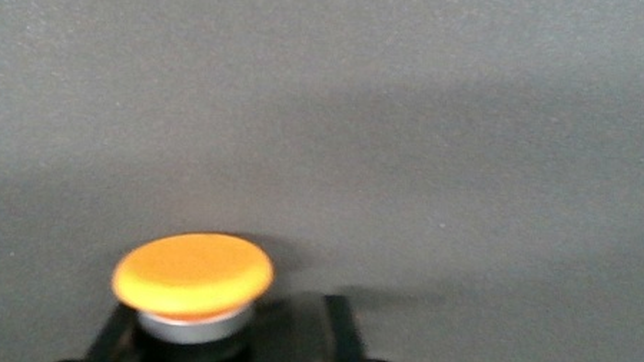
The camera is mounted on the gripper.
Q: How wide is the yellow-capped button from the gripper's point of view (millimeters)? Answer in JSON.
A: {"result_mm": 40}
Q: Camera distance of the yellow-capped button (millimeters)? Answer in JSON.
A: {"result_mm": 133}
